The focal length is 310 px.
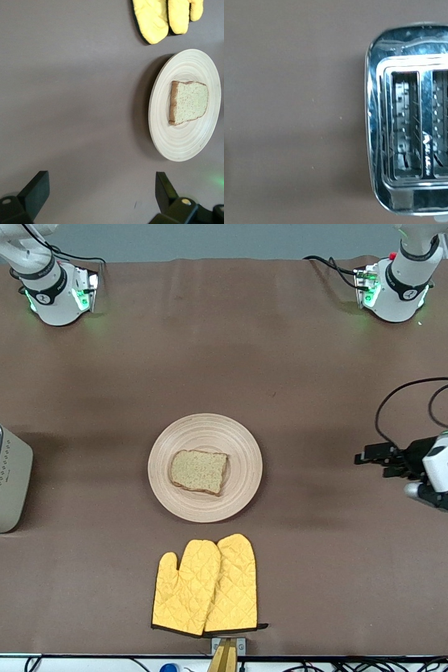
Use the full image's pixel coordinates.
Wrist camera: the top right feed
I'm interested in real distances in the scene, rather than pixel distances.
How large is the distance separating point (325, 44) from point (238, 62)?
0.534 ft

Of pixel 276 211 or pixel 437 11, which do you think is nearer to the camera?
pixel 437 11

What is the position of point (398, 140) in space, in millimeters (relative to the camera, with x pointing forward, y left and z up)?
(456, -93, -43)

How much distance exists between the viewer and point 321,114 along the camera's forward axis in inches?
23.28

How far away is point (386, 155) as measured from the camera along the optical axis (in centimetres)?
39.7

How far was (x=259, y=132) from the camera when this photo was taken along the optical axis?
0.616m

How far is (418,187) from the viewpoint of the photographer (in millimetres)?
391

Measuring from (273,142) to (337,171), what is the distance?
132 millimetres

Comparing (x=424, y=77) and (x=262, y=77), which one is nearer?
(x=424, y=77)

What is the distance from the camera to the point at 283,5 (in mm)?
589

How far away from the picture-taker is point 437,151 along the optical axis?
0.449m

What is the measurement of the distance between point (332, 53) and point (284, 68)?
91 millimetres

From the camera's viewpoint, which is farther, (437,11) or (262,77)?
(262,77)

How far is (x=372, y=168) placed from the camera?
40.3 cm

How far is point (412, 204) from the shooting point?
1.302 ft

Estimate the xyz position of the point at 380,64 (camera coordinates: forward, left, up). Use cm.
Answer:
(38.7, -5.6, 5.8)

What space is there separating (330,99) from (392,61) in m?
0.221
